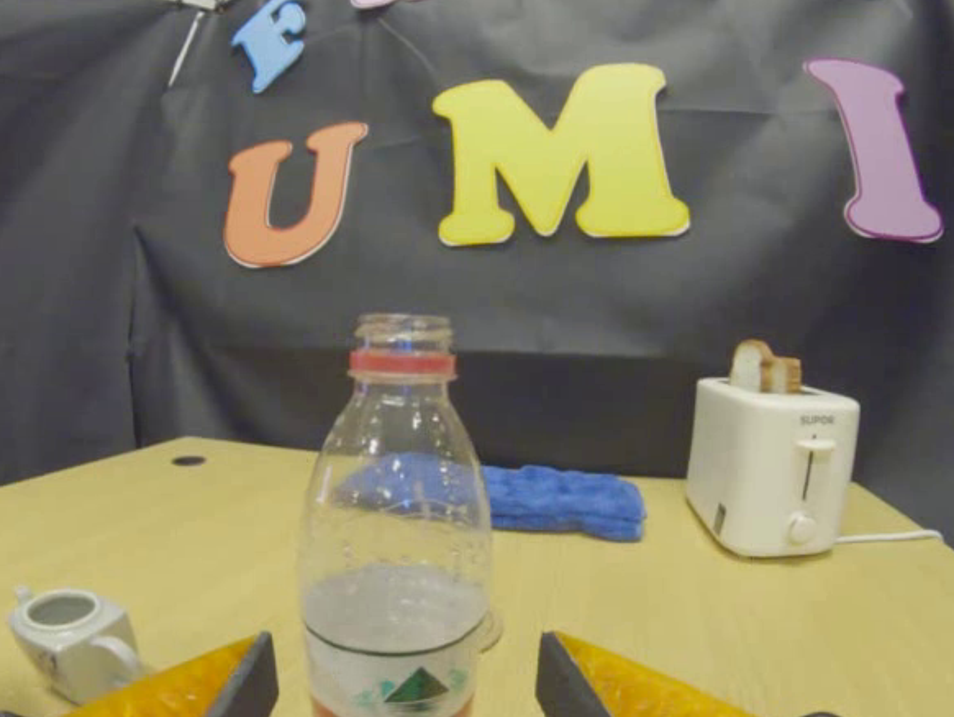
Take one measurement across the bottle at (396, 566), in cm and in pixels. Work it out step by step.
Physical size ~ 5.5 cm
Opposite edges: (299, 566), (489, 566)
Size in the image = 489 - 299 = 190 px
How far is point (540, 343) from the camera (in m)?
0.67
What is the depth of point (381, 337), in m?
0.15
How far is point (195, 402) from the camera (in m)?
1.03
